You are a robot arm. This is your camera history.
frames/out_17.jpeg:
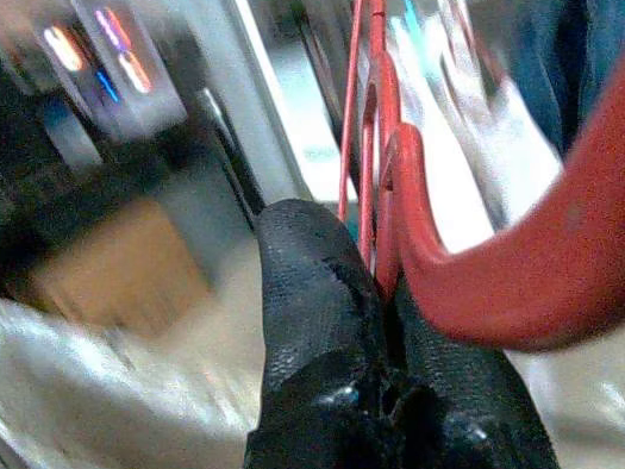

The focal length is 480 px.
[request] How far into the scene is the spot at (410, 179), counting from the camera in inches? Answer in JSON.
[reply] {"answer_in": 2.8}
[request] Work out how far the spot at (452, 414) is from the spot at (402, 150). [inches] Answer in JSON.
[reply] {"answer_in": 1.5}
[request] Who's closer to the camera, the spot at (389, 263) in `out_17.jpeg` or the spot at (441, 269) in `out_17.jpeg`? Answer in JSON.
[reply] {"answer": "spot at (441, 269) in `out_17.jpeg`"}
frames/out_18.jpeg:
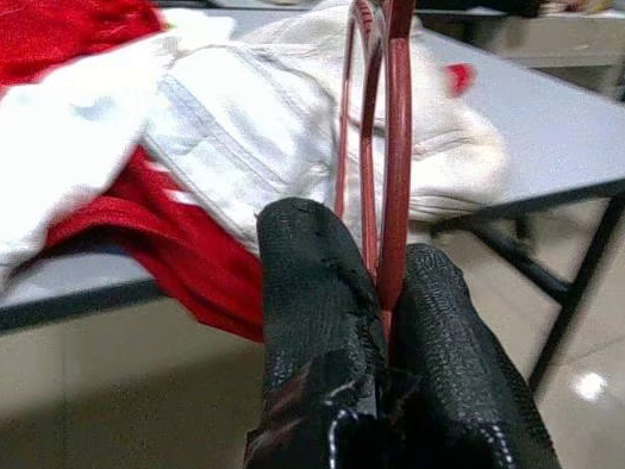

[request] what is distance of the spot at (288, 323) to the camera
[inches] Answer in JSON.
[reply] {"answer_in": 2.6}
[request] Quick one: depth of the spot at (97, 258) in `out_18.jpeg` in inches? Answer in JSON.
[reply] {"answer_in": 9.8}
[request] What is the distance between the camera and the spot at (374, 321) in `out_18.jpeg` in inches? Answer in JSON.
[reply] {"answer_in": 2.5}
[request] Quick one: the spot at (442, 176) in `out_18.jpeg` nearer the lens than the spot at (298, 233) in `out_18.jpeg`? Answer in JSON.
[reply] {"answer": false}
